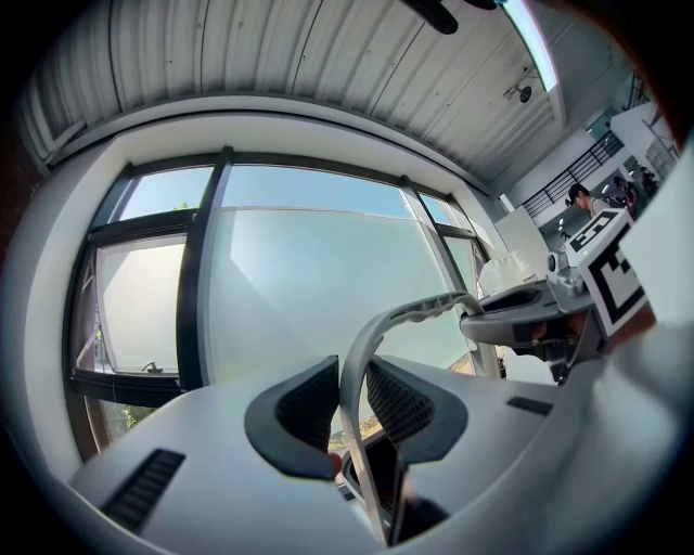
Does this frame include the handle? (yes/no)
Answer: yes
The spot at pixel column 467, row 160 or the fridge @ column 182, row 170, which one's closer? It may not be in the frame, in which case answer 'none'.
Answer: none
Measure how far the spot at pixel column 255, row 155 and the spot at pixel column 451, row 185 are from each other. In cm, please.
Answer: 227.9
